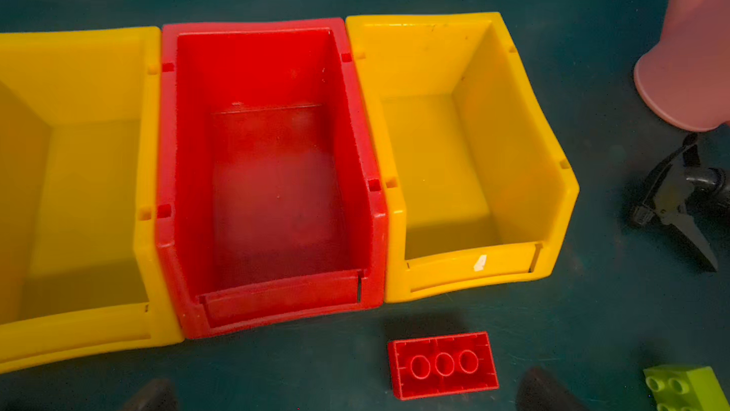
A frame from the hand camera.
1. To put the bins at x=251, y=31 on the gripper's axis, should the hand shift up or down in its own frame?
In the gripper frame, pointing straight at the bins at x=251, y=31 requires the gripper to move up.
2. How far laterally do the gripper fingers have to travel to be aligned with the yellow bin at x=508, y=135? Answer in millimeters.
It's 121 mm to the right.
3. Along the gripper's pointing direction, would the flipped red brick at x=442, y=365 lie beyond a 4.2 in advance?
no
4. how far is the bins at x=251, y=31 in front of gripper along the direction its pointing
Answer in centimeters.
18.8 cm from the fingertips.
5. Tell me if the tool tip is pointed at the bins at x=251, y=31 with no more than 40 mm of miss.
no
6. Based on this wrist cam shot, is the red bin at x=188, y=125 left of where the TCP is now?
yes
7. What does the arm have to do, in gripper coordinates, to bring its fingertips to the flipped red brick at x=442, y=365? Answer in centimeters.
Move 6.6 cm to the right, 10.8 cm down and 8.4 cm forward.
